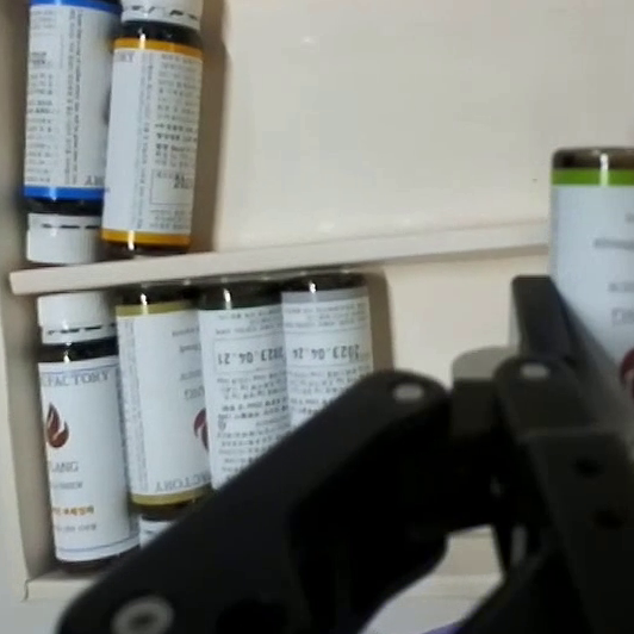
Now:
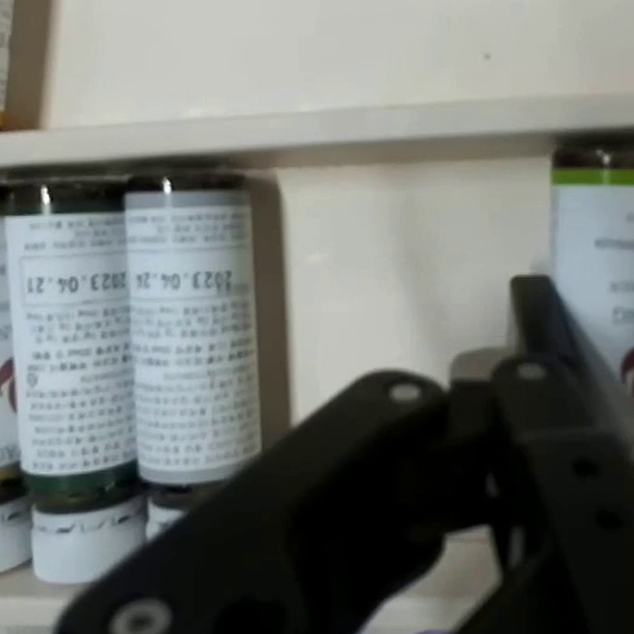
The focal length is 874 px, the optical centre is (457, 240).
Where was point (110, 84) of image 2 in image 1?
[262, 208]
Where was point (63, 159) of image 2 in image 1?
[237, 270]
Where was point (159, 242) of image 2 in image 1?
[308, 326]
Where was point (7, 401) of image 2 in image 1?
[201, 440]
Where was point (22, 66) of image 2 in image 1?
[201, 200]
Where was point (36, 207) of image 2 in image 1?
[221, 304]
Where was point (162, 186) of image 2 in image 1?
[309, 287]
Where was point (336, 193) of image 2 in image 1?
[428, 283]
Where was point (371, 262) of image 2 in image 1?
[454, 333]
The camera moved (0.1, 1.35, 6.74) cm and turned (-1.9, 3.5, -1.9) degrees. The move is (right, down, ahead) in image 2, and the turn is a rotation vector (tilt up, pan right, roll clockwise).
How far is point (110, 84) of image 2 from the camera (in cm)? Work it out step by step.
In image 1: (262, 208)
Lens distortion: small
Corrected for the turn = (262, 208) rotated by (1.9, -3.5, 1.9) degrees = (206, 171)
Shift in x = 206 - 110 = 96 px
Pixels from centre = 206 - 457 = -251 px
Depth = (focal length * move right - pixels from centre * move ahead) / shift = (874 * 0.1 - (-251) * 6.74) / 96 = (87.4 - (-1691.74)) / 96 = 1779.14 / 96 = 18.5 cm
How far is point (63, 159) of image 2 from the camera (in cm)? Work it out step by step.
In image 1: (237, 270)
Lens distortion: small
Corrected for the turn = (237, 270) rotated by (1.9, -3.5, 1.9) degrees = (179, 233)
Shift in x = 179 - 63 = 116 px
Pixels from centre = 179 - 457 = -278 px
Depth = (focal length * move right - pixels from centre * move ahead) / shift = (874 * 0.1 - (-278) * 6.74) / 116 = (87.4 - (-1873.72)) / 116 = 1961.12 / 116 = 16.9 cm
